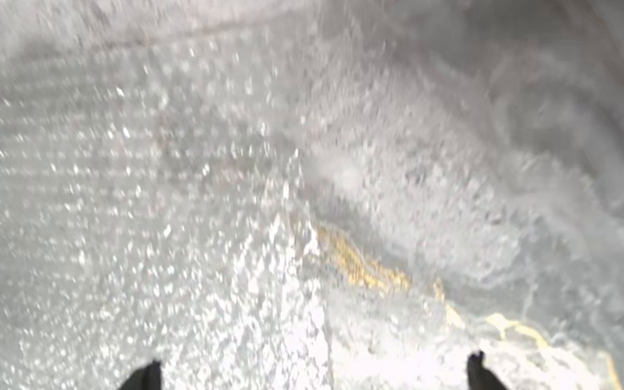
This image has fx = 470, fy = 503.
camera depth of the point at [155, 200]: 9 in.
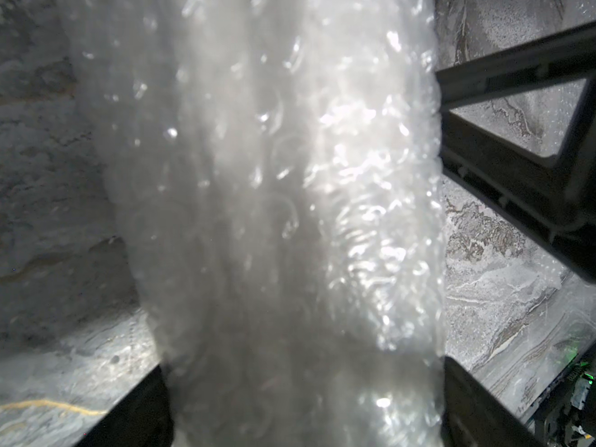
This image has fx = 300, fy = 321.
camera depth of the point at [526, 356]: 12 in.
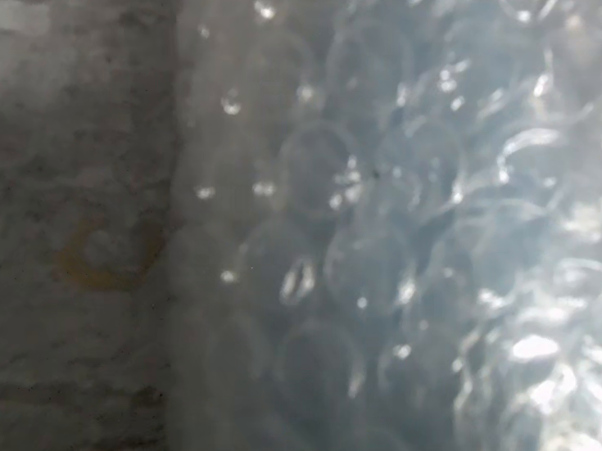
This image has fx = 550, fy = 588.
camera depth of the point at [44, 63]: 4 in.
